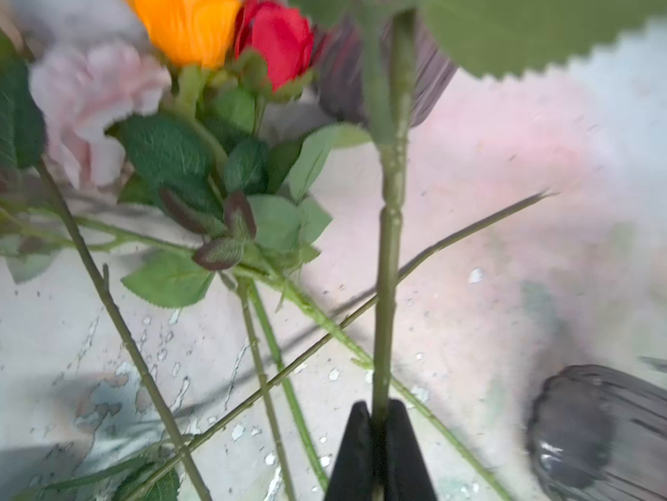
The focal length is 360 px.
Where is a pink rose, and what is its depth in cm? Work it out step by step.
Pixel: (94, 87)
Endpoints: (53, 160), (121, 42)
Span in the image = √((121 - 53)² + (160 - 42)²) = 136 px
Actual span ≈ 6.5 cm
Distance from the camera = focal length · actual span / span in the image = 360 · 6.5 / 136 = 17.2 cm
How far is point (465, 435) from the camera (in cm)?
26.7
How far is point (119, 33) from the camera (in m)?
0.24
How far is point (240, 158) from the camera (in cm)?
21.3
